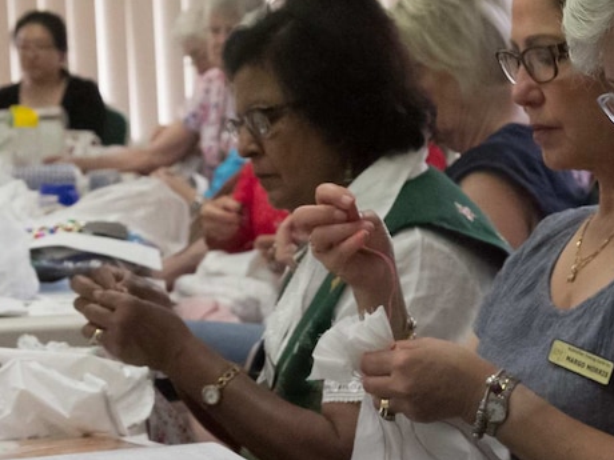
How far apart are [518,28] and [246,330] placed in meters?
1.64

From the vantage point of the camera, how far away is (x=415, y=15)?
284 cm

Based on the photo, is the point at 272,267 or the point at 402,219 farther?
the point at 272,267

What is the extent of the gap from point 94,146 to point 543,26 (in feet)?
14.6

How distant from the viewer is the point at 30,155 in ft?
15.8

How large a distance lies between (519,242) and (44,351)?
110cm

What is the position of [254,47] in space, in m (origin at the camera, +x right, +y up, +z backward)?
(-0.09, 0.31, -2.29)

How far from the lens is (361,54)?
225 centimetres

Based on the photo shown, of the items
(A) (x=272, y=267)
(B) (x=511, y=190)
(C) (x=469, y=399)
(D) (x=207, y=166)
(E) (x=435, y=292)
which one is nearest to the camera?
(C) (x=469, y=399)

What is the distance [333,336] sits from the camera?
1733 mm

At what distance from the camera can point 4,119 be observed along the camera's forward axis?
16.0ft

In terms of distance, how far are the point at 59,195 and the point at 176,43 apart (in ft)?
10.9

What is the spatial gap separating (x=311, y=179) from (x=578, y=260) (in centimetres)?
59

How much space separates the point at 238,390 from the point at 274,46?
62 centimetres

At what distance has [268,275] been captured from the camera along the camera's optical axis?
3.62m

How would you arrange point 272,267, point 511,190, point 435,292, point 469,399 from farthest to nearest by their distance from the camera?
point 272,267
point 511,190
point 435,292
point 469,399

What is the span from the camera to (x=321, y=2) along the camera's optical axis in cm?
227

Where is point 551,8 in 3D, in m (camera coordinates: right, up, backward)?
(0.33, 0.30, -1.80)

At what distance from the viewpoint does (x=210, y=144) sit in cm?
570

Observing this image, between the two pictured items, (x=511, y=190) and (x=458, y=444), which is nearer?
(x=458, y=444)

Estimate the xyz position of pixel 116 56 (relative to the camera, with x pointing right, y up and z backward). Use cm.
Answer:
(-109, 99, -773)

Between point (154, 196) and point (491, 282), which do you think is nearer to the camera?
point (491, 282)

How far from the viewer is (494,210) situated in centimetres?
271
